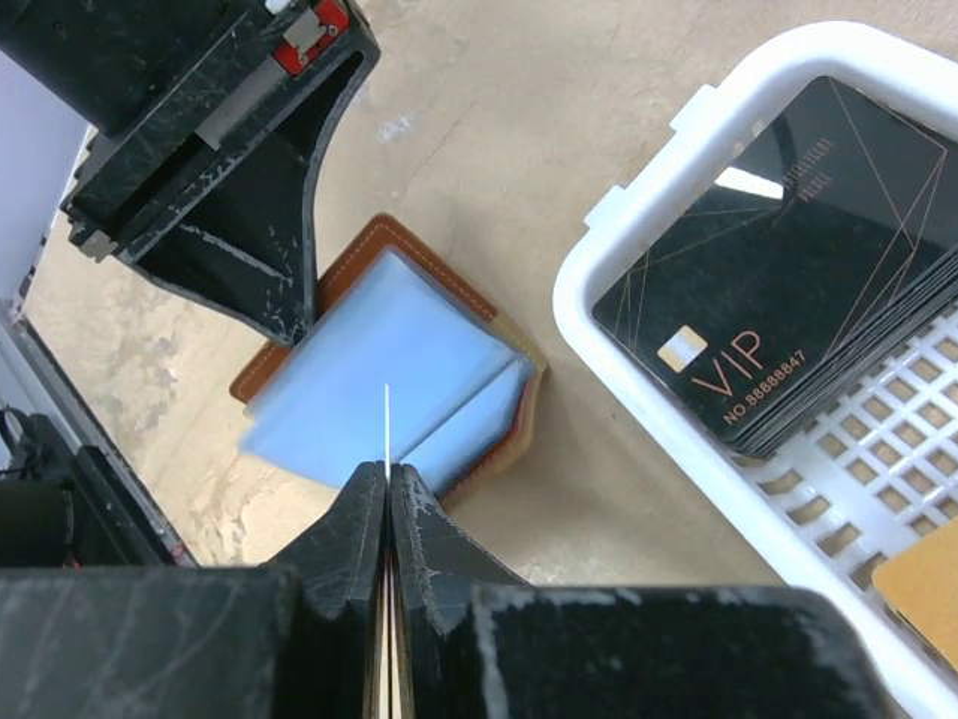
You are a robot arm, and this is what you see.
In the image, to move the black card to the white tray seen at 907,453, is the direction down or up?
Down
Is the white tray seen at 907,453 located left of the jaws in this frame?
Nope
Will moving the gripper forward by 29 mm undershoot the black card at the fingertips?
Yep
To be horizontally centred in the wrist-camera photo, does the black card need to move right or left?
Left
